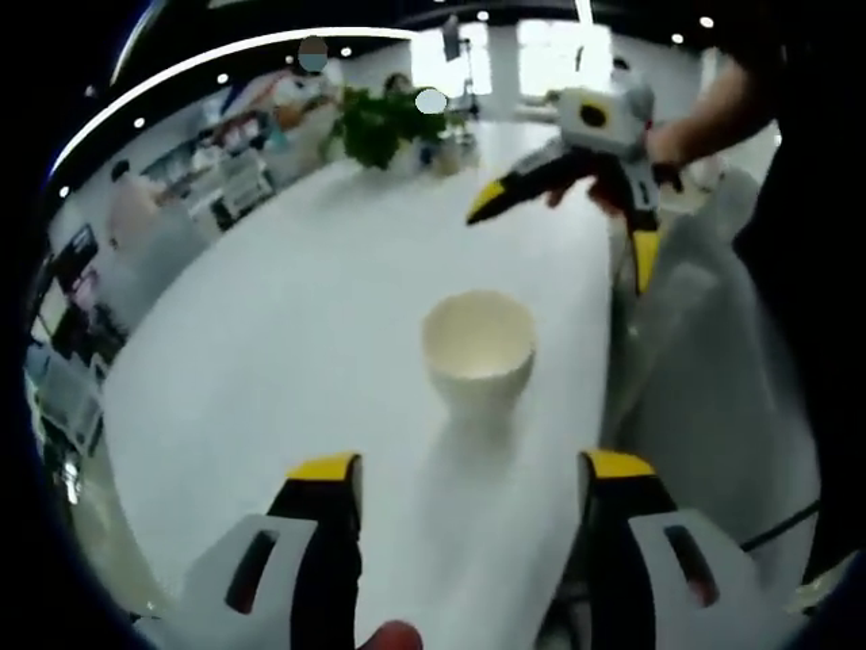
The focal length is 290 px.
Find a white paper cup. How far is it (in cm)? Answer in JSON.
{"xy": [479, 332], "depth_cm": 18.1}
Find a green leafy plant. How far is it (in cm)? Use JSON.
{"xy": [374, 125], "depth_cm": 53.6}
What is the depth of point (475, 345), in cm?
17.4
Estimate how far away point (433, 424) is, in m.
0.260
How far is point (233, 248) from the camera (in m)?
0.627
